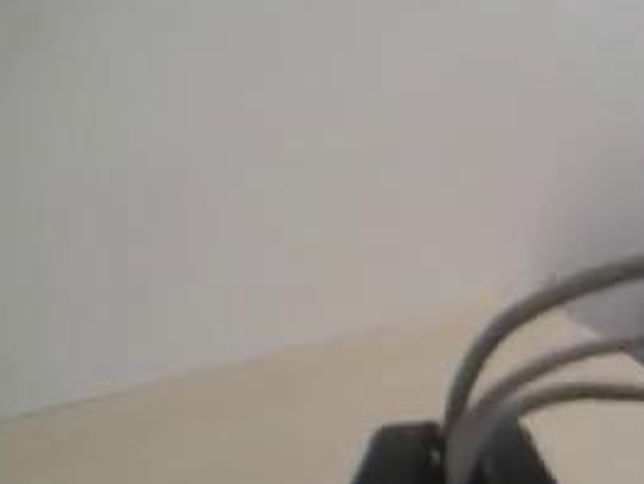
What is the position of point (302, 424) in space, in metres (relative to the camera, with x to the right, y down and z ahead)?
(-0.012, 0.117, 0.780)

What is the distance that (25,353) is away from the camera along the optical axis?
26.75 inches

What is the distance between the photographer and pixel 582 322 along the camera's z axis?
3.760 ft

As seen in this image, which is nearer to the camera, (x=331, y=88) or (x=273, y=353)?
(x=331, y=88)

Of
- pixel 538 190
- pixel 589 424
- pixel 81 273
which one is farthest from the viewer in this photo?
pixel 538 190

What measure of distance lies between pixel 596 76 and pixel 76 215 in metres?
0.475

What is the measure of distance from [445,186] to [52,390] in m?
0.325

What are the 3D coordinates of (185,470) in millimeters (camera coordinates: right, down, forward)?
(-77, 131, 705)

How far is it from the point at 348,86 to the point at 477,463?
2.145 feet

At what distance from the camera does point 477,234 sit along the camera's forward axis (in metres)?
0.951

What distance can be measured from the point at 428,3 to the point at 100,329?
285 mm

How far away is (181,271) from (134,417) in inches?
3.59

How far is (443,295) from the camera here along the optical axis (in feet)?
3.150

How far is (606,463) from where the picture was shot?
849 mm

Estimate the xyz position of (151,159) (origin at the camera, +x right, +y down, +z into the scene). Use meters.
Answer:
(-0.093, -0.046, 0.670)

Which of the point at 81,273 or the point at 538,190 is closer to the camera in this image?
the point at 81,273

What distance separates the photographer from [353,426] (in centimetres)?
79.5

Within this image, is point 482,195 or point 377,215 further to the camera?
point 482,195

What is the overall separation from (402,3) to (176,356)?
263 millimetres

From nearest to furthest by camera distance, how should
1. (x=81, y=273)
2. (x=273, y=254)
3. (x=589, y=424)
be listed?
(x=81, y=273) < (x=273, y=254) < (x=589, y=424)

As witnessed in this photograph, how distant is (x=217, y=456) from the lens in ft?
2.379

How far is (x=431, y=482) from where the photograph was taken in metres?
0.102

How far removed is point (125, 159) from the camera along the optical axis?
65.6 centimetres
